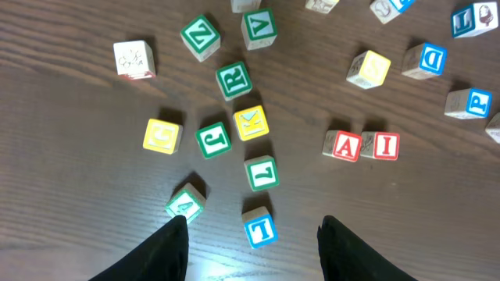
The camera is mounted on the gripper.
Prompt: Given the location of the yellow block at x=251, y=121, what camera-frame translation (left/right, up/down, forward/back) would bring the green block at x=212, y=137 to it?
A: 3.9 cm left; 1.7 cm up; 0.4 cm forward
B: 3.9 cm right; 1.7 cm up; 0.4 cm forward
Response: B

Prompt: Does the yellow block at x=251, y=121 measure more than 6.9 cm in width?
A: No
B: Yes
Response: A

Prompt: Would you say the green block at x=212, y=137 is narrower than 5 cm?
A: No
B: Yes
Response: B

